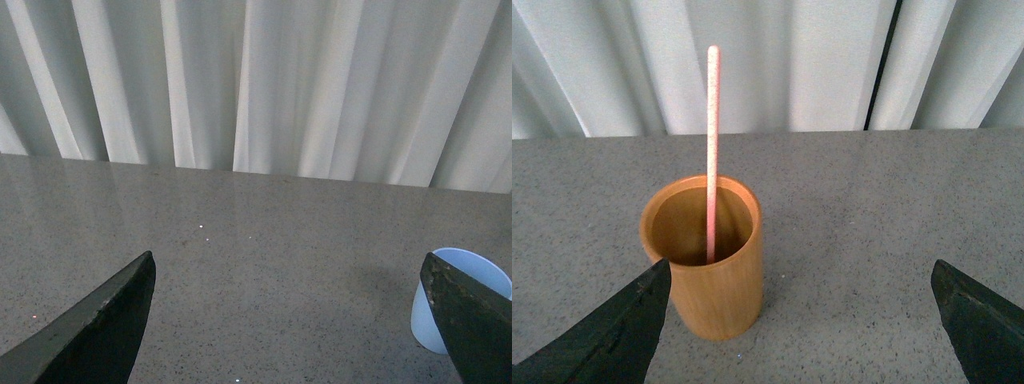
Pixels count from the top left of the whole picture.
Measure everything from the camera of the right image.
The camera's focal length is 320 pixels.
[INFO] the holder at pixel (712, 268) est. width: 73 mm.
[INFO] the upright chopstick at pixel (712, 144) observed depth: 223 mm.
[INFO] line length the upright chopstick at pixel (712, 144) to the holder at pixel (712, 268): 87 mm.
